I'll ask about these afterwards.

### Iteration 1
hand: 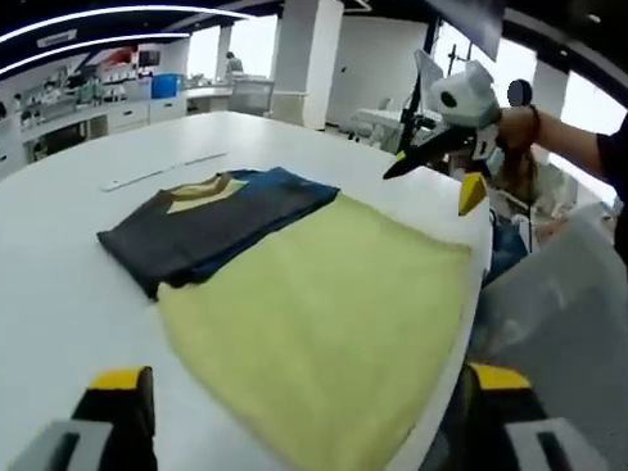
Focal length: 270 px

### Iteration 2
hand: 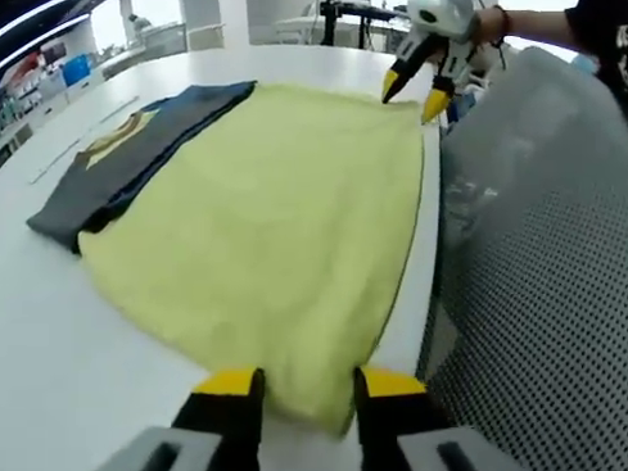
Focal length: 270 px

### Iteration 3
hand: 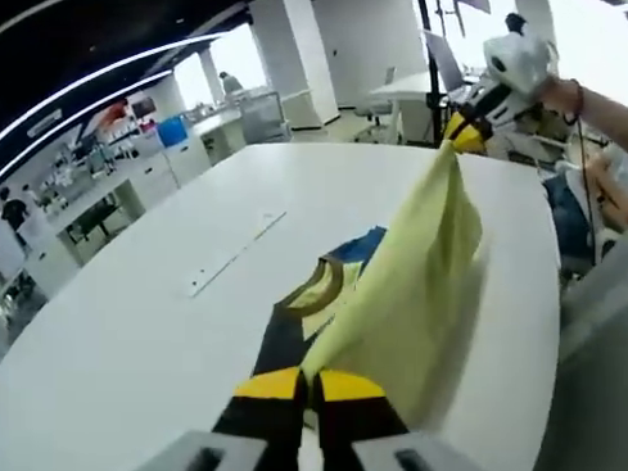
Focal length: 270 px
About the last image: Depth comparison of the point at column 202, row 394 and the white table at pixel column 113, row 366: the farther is the white table at pixel column 113, row 366.
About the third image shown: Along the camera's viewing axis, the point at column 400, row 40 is 148.3 inches out.
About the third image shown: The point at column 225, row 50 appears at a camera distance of 193.0 inches.
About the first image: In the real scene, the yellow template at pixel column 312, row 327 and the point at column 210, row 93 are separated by 123.1 inches, point to point.
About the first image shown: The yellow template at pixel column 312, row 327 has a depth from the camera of 8.8 inches.
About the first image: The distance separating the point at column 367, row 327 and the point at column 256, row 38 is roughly 254.1 inches.
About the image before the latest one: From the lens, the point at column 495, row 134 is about 7.3 inches away.
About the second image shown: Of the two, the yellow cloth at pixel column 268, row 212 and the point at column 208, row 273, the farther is the yellow cloth at pixel column 268, row 212.
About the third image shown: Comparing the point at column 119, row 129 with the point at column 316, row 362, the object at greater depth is the point at column 119, row 129.
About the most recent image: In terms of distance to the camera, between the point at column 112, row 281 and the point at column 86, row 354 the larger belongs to the point at column 112, row 281.
